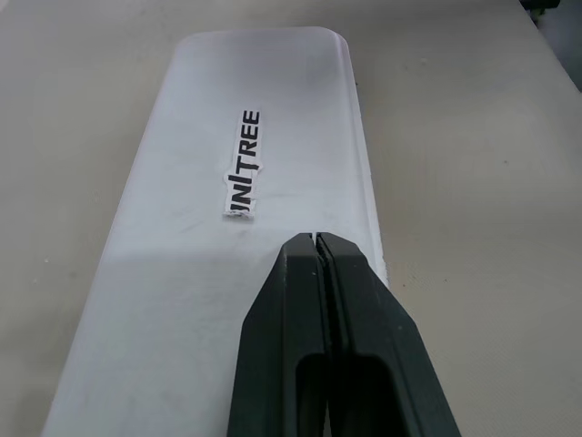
| the spot at (211, 277) range from camera | 97 mm |
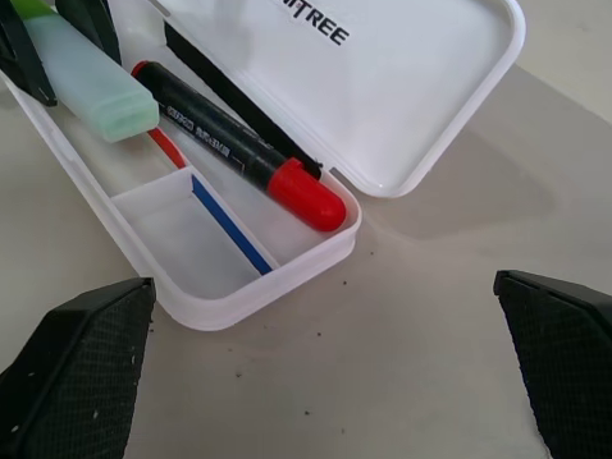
| the spot at (316, 353) range from camera | 175 mm |
